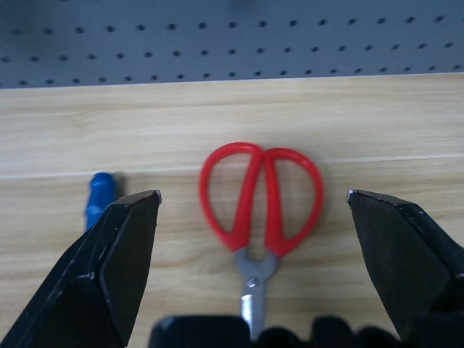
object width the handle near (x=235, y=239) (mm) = 39
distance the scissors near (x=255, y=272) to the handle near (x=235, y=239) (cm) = 2.4
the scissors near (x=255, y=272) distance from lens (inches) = 7.0
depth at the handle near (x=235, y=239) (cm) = 19.0
